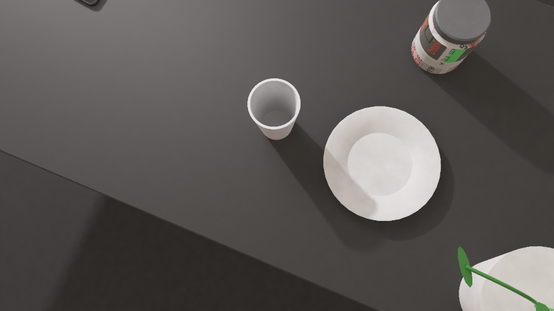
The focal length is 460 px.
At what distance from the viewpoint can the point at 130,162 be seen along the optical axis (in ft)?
2.148

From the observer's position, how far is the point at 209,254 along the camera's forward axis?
49.34 inches

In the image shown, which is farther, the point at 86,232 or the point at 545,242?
the point at 86,232

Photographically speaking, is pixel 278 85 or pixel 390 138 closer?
pixel 278 85

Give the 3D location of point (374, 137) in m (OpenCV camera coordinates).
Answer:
(0.138, -0.025, 0.647)

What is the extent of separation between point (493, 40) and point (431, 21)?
0.152 meters

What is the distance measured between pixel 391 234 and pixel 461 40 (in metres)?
0.267

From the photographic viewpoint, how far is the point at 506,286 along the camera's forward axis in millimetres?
437

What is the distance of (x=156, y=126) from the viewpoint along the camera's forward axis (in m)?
0.664

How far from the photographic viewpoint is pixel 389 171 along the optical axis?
63.7 cm

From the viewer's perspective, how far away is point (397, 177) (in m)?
0.635

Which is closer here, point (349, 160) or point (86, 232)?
point (349, 160)

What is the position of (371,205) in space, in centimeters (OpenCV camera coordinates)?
(12.9, 6.9, 62.1)

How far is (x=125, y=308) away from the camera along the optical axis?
4.043ft

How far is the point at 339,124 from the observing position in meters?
0.638

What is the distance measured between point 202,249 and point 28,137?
0.674 metres

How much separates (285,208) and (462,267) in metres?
0.262
